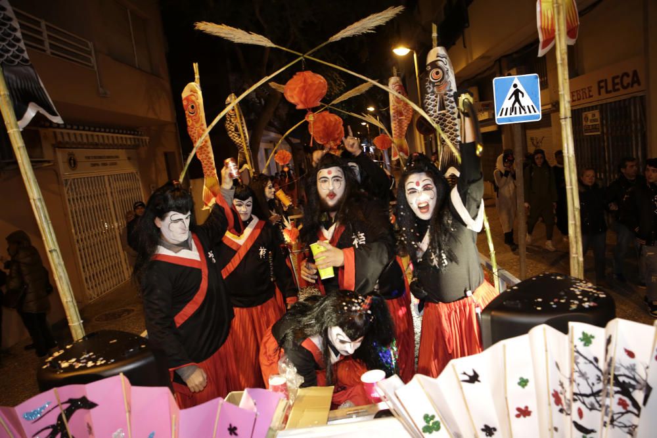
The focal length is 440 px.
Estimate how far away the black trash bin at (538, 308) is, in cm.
111.5
